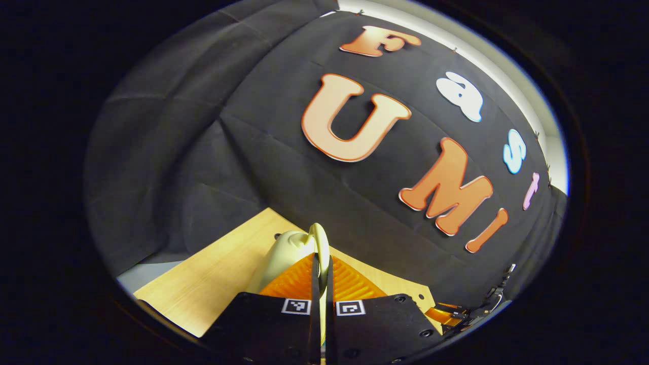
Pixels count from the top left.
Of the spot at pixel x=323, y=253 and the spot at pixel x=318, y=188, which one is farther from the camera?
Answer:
the spot at pixel x=318, y=188
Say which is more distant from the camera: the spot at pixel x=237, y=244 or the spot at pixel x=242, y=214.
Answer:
the spot at pixel x=242, y=214
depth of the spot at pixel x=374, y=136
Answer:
~18.4 inches
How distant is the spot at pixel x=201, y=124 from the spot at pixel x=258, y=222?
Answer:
~20.8 inches
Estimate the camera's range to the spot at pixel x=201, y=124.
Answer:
~18.5 inches
